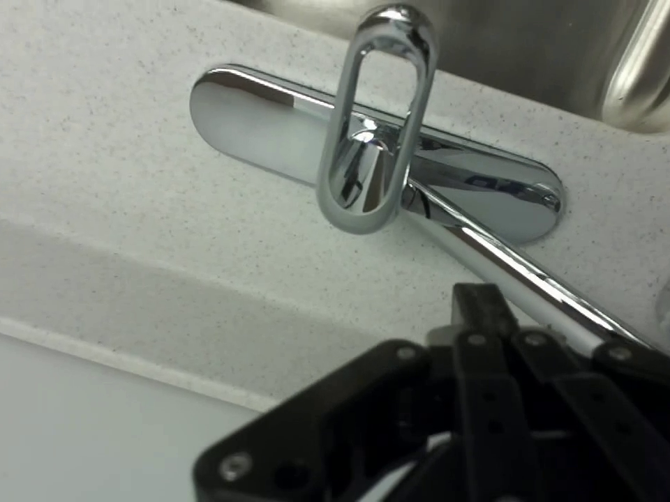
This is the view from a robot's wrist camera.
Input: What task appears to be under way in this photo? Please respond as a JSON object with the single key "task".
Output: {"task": "operating or reaching for a faucet"}
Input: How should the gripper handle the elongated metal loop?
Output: It should press or grasp the loop gently and move it slowly, so as not to scratch or strain it.
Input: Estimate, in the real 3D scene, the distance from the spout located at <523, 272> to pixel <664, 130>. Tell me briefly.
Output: Somewhere around 14.5 centimetres.
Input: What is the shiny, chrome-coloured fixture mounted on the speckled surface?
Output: A faucet
